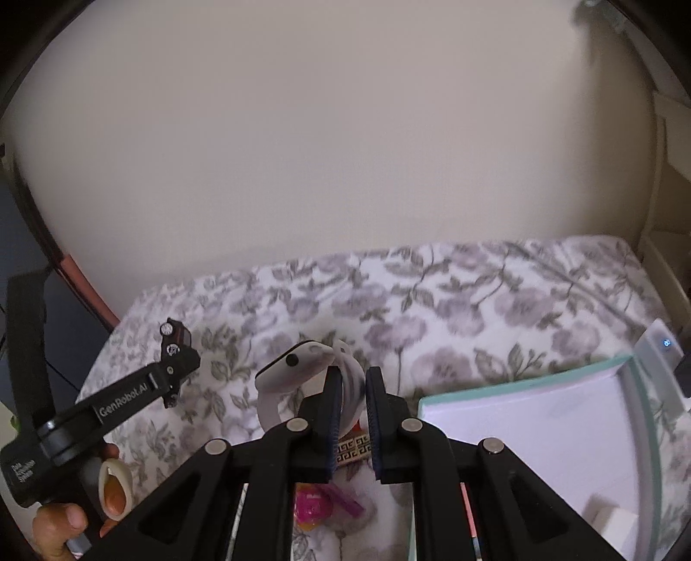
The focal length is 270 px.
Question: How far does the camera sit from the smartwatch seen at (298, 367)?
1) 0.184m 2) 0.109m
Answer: 2) 0.109m

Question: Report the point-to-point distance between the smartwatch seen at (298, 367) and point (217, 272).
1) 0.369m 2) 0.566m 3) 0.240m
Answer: 2) 0.566m

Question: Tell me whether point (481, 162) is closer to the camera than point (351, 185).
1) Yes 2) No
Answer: 1) Yes

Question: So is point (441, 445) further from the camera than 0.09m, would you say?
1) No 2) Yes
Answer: 1) No

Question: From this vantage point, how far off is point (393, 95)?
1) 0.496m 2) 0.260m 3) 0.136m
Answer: 2) 0.260m

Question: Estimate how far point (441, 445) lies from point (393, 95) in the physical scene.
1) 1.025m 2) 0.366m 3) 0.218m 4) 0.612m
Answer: 2) 0.366m

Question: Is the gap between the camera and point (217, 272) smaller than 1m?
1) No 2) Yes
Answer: 2) Yes

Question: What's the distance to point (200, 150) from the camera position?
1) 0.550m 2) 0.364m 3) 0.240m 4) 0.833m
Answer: 2) 0.364m

